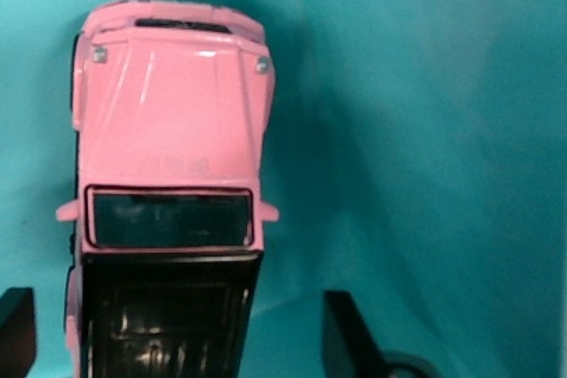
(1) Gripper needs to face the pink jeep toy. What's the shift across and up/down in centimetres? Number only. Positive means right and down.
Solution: +0.0, -7.1
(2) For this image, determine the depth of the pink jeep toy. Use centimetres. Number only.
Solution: 12.9
